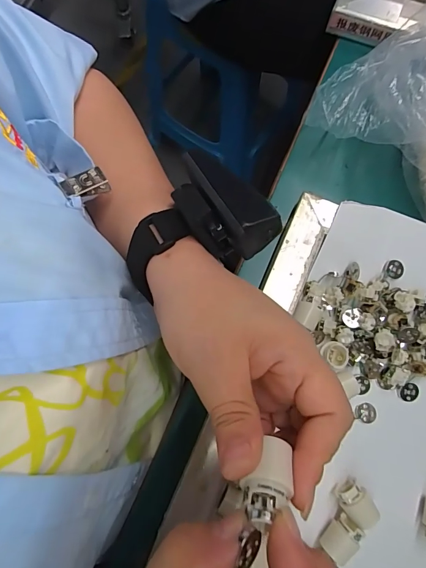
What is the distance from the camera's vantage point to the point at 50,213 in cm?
16.8

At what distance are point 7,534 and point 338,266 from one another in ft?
0.866

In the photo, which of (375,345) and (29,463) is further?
(375,345)

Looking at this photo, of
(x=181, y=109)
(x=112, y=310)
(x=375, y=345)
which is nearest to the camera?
(x=112, y=310)

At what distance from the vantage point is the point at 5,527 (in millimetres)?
143

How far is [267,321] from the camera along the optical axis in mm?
161

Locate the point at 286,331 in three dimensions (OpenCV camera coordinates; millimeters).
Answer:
(33, 22, 161)

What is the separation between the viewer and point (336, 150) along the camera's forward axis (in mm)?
330

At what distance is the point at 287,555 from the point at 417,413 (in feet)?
0.730

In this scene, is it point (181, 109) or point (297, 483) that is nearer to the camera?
point (297, 483)

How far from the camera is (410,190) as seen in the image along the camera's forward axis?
0.319 metres

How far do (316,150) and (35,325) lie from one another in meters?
0.293

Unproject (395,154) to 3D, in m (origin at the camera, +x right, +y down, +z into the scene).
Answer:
(0.160, -0.113, 0.309)

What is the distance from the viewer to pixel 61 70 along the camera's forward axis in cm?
22.9

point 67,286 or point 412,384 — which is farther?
point 412,384

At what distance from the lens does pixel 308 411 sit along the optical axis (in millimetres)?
153

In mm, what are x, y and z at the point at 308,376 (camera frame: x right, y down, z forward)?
(41, 40, 153)

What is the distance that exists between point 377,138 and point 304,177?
0.082 meters

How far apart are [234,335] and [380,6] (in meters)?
0.377

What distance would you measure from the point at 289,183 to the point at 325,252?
0.113 metres

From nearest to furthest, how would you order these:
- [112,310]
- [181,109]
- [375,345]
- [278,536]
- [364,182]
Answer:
1. [278,536]
2. [112,310]
3. [375,345]
4. [364,182]
5. [181,109]

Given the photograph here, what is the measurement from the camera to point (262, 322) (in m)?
0.161

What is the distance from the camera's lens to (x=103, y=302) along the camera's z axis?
0.175 m
